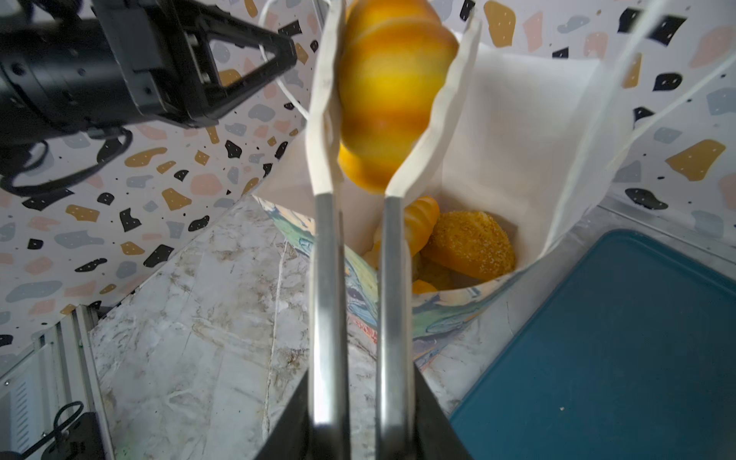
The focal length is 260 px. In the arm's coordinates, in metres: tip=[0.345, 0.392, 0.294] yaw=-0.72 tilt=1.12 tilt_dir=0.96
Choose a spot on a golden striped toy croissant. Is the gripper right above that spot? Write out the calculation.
Golden striped toy croissant: pixel (388, 87)
Going straight down, the gripper lands at: (359, 375)
Offset right in the picture ≈ 0.023 m
Offset up in the picture ≈ 0.081 m
Picture right, in the arm's axes = (cos(yaw), sin(yaw)) = (cos(-0.72), sin(-0.72)) = (0.752, -0.659)
Picture up, in the arm's axes = (-sin(yaw), cos(yaw)) = (0.659, 0.752)
Move = offset right × picture right + offset up × picture up = 0.023 × (0.752, -0.659) + 0.081 × (0.659, 0.752) = (0.071, 0.046) m
New position = tip + move = (0.345, 0.392) + (0.071, 0.046) = (0.416, 0.438) m
Length of the move = √(0.071² + 0.046²) = 0.085 m
Lined up (within 0.02 m)? 0.085 ≥ 0.02, so no
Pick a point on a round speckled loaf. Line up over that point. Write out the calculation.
Round speckled loaf: pixel (470, 245)
Going straight down, the gripper lands at: (359, 375)
Offset right in the picture ≈ 0.087 m
Offset up in the picture ≈ 0.131 m
Picture right, in the arm's axes = (cos(yaw), sin(yaw)) = (cos(-0.72), sin(-0.72)) = (0.752, -0.659)
Picture up, in the arm's axes = (-sin(yaw), cos(yaw)) = (0.659, 0.752)
Move = offset right × picture right + offset up × picture up = 0.087 × (0.752, -0.659) + 0.131 × (0.659, 0.752) = (0.152, 0.041) m
New position = tip + move = (0.345, 0.392) + (0.152, 0.041) = (0.497, 0.433) m
Length of the move = √(0.152² + 0.041²) = 0.157 m
Lined up before moving (within 0.02 m)? 0.157 ≥ 0.02, so no
